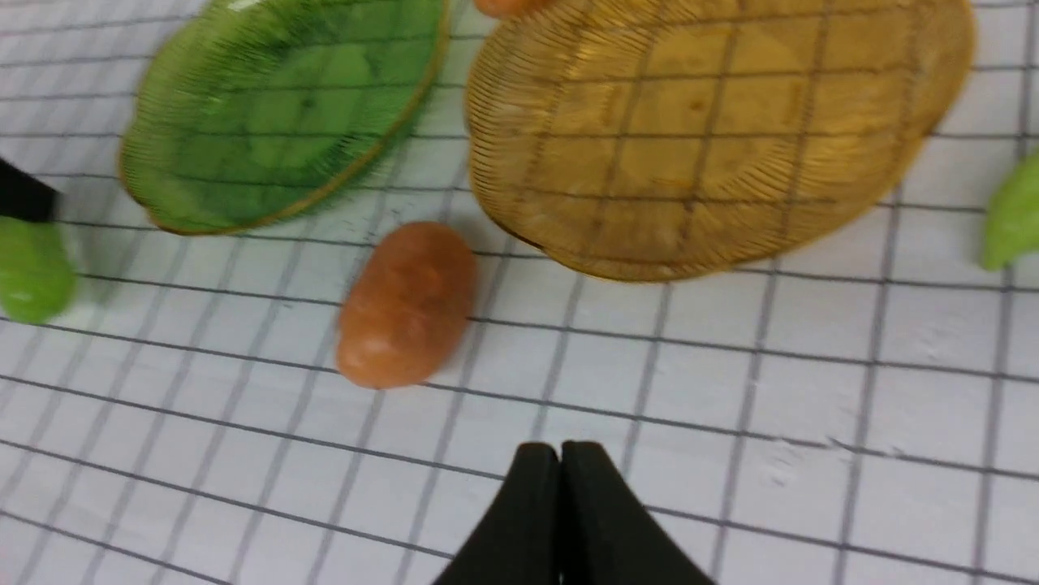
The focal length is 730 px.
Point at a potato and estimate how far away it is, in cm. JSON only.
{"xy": [409, 301], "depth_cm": 35.8}
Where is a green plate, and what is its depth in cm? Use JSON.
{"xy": [286, 84], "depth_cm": 53.5}
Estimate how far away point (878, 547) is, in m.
0.296
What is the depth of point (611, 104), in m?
0.427
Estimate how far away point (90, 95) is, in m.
0.623
